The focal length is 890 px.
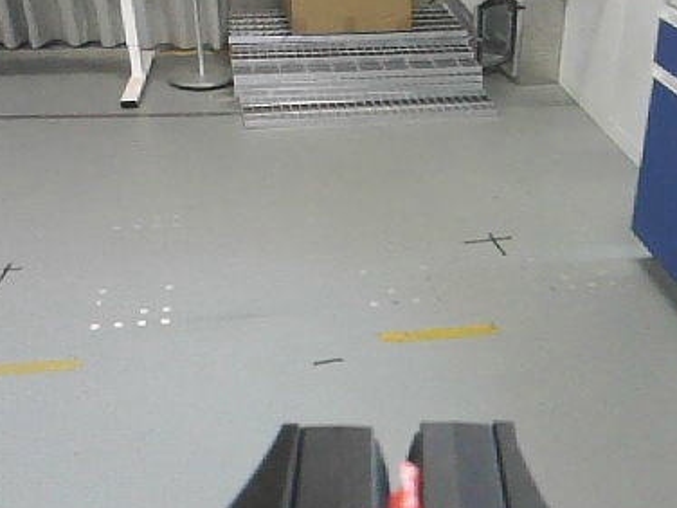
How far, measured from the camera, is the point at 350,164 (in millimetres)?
2883

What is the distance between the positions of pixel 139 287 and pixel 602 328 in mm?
1117

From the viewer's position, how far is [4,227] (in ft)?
8.268

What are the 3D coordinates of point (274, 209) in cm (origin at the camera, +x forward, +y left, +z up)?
(260.0, 18.4, 12.8)

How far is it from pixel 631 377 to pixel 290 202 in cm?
117.4

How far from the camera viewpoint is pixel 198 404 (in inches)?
71.10

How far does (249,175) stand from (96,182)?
0.459 m

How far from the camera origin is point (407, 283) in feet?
7.258

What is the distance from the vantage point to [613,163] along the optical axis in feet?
9.417

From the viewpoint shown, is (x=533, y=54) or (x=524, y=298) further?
(x=533, y=54)

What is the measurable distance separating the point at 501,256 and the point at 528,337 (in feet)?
1.248

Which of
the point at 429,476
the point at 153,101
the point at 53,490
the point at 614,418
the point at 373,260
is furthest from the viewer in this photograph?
the point at 153,101

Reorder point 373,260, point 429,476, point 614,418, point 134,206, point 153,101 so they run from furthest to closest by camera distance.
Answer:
point 153,101
point 134,206
point 373,260
point 614,418
point 429,476

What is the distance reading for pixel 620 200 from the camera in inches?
102.86

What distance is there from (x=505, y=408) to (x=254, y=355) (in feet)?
1.820

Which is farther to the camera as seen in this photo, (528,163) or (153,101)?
(153,101)

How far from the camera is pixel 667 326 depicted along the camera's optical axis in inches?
78.85

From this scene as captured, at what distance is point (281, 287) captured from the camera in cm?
220.8

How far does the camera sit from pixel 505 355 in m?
1.921

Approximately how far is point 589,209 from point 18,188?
170.4cm

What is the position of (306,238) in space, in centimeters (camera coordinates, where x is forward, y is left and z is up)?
(243.3, 8.4, 4.1)

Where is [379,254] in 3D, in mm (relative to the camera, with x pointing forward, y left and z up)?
(2341, -108, -3)
